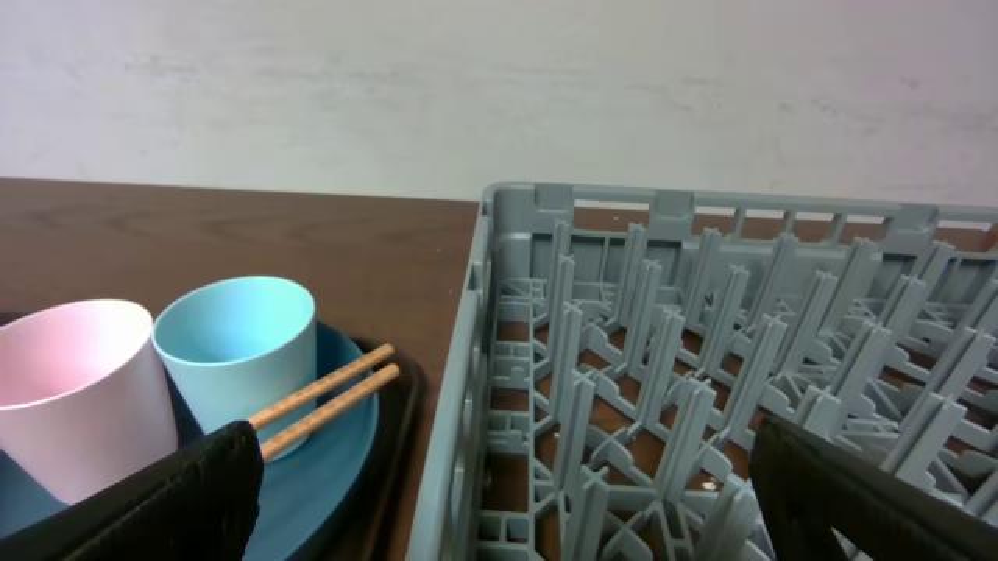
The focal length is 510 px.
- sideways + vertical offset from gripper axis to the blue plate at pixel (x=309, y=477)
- left 10.1 cm, then down 14.0 cm
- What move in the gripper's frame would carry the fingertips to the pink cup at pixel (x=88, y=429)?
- left 17.7 cm, then down 7.8 cm, then forward 9.7 cm
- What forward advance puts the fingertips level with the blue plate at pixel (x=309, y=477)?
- 13.0 cm
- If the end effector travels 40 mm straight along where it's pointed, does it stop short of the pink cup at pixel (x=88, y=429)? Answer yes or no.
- yes
